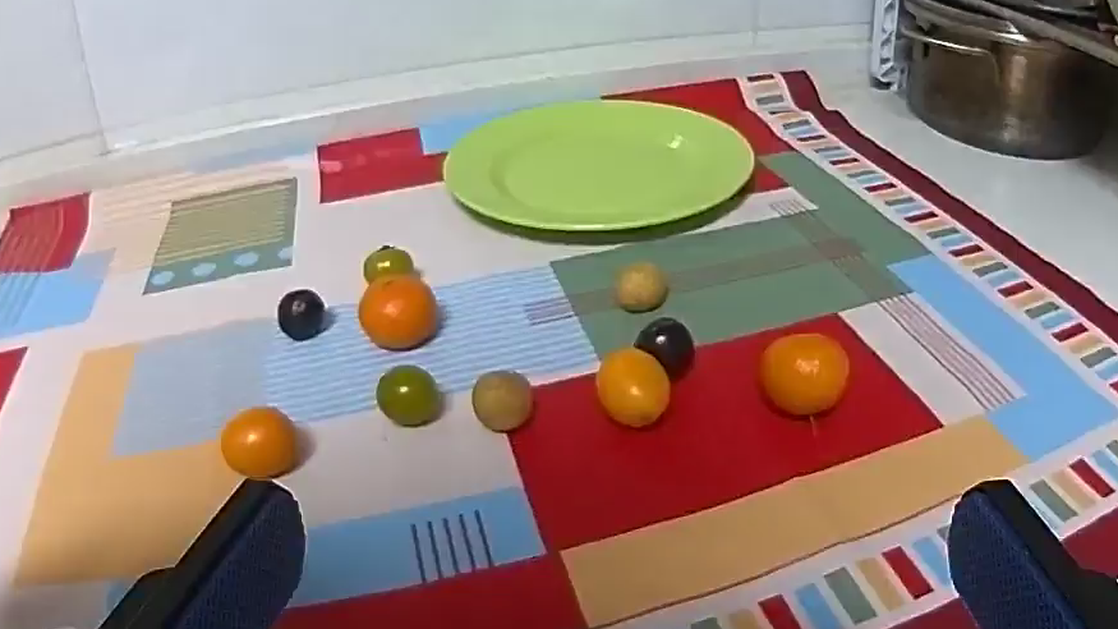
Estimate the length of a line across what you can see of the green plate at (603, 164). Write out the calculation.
Real span ≈ 21.9 cm
Edge pixels: (444, 166), (753, 166)
Span in the image = 753 − 444 = 309 px
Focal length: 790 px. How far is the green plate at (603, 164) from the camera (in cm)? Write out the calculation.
Depth = focal length × real span / span in the image = 790 × 21.9 / 309 = 56.0 cm
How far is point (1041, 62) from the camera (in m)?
0.555
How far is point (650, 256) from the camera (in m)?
0.476
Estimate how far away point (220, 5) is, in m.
0.540
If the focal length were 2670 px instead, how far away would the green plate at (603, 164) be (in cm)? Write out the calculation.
Depth = focal length × real span / span in the image = 2670 × 21.9 / 309 = 189.2 cm
